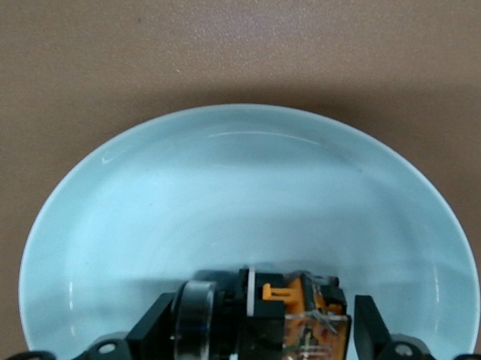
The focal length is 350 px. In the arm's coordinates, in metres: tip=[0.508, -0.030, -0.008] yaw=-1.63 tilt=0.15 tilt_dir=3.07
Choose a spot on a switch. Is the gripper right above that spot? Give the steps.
Switch: at (292, 324)
Where the gripper would land: (270, 308)
Error right in the picture ≈ 0.010 m
Error up in the picture ≈ 0.015 m, ignoring height (the point only appears below the landing spot because of the viewpoint)
Picture right, in the arm's axes = (cos(yaw), sin(yaw)) = (cos(-1.63), sin(-1.63)) = (-0.059, -0.998)
Picture up, in the arm's axes = (-sin(yaw), cos(yaw)) = (0.998, -0.059)
Move = error right * picture right + error up * picture up = 0.010 * (-0.059, -0.998) + 0.015 * (0.998, -0.059) = (0.014, -0.011) m
Target = tip + move = (0.508, -0.030) + (0.014, -0.011) = (0.522, -0.041) m
Distance to move = sqrt(0.014^2 + (-0.011)^2) = 0.018 m
Lined up (within 0.02 m)? 0.018 < 0.02, so yes
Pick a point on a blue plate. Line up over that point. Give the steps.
Blue plate: at (245, 188)
Where the gripper would land: (270, 308)
Error right in the picture ≈ -0.008 m
Error up in the picture ≈ 0.061 m
Picture right, in the arm's axes = (cos(yaw), sin(yaw)) = (cos(-1.63), sin(-1.63)) = (-0.059, -0.998)
Picture up, in the arm's axes = (-sin(yaw), cos(yaw)) = (0.998, -0.059)
Move = error right * picture right + error up * picture up = -0.008 * (-0.059, -0.998) + 0.061 * (0.998, -0.059) = (0.061, 0.004) m
Target = tip + move = (0.508, -0.030) + (0.061, 0.004) = (0.569, -0.026) m
Distance to move = sqrt(0.061^2 + 0.004^2) = 0.061 m
Already lined up (within 0.02 m)? 0.061 >= 0.02, so no
